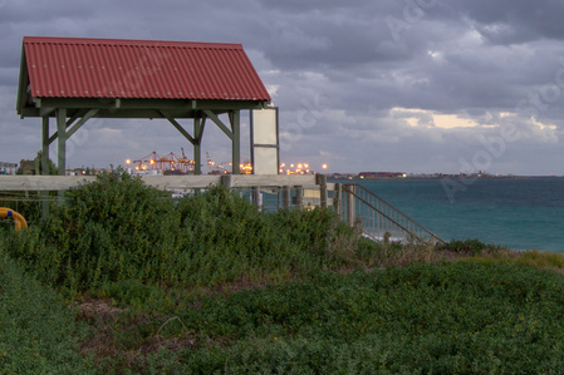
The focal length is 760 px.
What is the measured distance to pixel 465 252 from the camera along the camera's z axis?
643 inches

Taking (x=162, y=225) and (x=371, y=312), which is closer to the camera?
(x=371, y=312)

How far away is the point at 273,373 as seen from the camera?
6.17 meters

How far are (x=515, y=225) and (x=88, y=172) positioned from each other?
51102 mm

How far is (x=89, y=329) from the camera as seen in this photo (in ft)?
27.1

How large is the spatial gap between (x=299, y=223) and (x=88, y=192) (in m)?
3.65

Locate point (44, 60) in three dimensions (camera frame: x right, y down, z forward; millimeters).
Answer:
(-4769, -2587, 16039)

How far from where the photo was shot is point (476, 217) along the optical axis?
67.7 meters

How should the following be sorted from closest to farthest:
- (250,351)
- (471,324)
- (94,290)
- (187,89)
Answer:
(250,351) < (471,324) < (94,290) < (187,89)

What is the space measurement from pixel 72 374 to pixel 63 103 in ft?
36.8

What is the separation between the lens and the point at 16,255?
10.5 meters

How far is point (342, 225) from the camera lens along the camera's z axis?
1379 centimetres

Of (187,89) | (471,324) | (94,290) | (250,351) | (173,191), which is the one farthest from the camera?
(187,89)

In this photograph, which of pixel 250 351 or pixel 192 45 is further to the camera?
pixel 192 45

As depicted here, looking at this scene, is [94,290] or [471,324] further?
[94,290]

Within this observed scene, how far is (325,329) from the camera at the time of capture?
7.78 meters

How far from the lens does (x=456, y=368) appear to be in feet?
19.3

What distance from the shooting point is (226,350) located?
6715 mm

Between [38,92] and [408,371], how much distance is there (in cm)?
1134

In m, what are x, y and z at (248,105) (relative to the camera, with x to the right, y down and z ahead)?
(-0.69, -1.72, 16.17)

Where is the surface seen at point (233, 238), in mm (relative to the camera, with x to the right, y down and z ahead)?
(-749, 815, 12243)

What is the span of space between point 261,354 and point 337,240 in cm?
712

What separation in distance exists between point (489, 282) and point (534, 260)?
6.36 m
